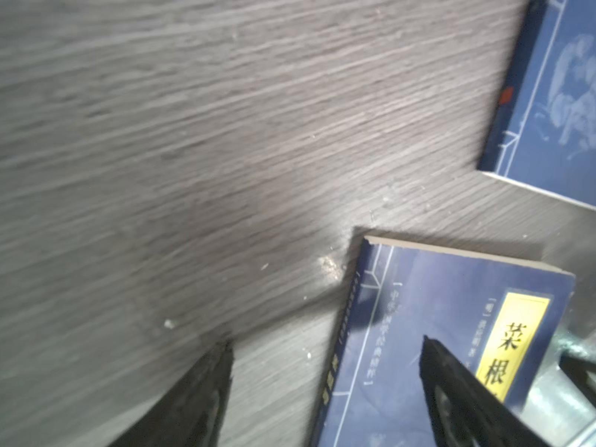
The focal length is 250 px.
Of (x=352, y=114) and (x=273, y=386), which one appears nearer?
(x=352, y=114)

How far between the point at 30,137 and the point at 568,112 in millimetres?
200

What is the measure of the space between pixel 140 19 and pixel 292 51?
41 millimetres

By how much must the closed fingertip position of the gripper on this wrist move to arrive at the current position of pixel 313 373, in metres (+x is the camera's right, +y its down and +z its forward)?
(-0.002, 0.016, 0.019)

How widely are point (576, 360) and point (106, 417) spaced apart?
0.256m

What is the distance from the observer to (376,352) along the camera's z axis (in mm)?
110

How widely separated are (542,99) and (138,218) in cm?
16.5

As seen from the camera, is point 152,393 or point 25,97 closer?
point 25,97

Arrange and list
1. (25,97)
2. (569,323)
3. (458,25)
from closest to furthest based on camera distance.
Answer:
(25,97) → (458,25) → (569,323)

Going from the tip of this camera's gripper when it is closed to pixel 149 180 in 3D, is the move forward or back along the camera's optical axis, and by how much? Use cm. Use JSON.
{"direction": "back", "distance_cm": 1.7}

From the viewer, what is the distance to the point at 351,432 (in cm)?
12.0

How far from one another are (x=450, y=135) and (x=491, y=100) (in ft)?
0.086

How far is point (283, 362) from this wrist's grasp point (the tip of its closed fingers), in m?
0.022

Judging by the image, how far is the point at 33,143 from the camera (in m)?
0.071

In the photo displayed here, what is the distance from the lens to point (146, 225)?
0.082 metres

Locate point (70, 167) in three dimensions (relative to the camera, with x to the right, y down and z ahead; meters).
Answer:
(-0.061, -0.014, 0.074)

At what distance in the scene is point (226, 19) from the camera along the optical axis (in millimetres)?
72

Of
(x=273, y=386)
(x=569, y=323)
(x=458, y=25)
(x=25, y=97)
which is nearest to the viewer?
(x=25, y=97)

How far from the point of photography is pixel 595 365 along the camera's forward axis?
0.470 feet

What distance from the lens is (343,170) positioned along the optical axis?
0.092 metres

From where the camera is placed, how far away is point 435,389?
83 mm

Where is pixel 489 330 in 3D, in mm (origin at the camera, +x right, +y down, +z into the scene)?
(98, 51, 120)

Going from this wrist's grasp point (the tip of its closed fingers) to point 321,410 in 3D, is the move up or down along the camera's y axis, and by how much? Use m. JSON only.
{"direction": "down", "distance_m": 0.034}

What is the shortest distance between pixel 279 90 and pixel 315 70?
0.014m

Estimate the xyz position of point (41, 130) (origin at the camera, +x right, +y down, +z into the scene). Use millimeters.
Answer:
(-65, -22, 70)

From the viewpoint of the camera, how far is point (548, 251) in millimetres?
138

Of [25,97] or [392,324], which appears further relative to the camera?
[392,324]
